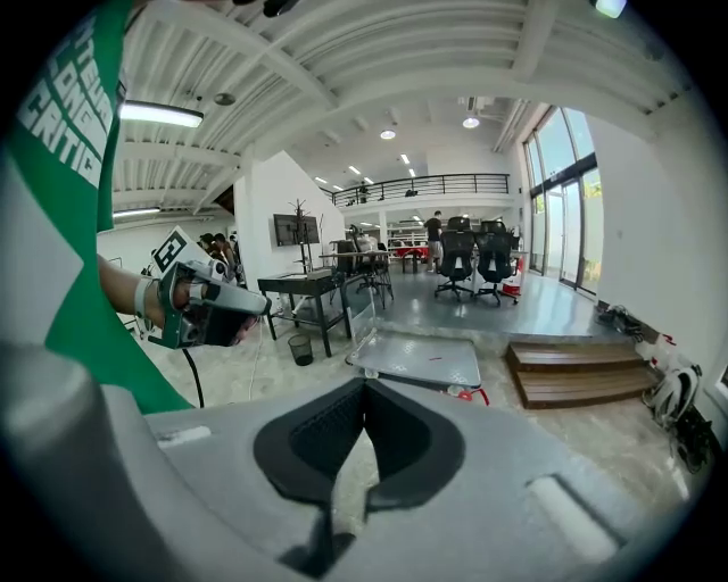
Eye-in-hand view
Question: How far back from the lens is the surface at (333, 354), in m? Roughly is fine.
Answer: It's 1.9 meters away.

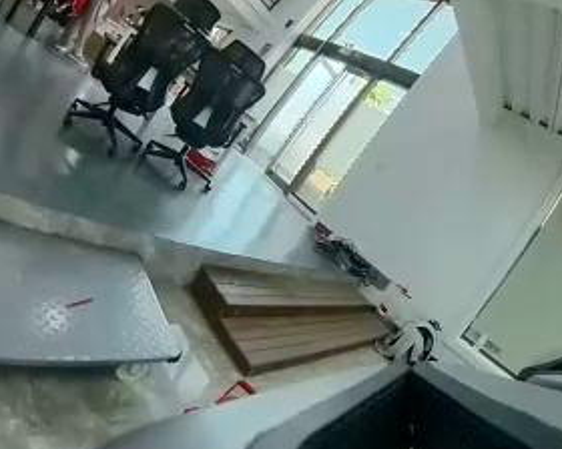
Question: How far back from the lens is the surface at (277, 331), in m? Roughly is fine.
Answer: It's 1.9 meters away.

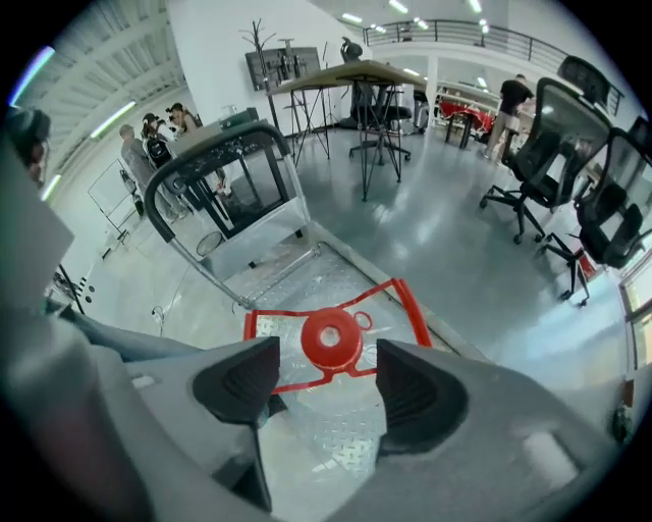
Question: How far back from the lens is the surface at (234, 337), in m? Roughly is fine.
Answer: It's 0.8 meters away.

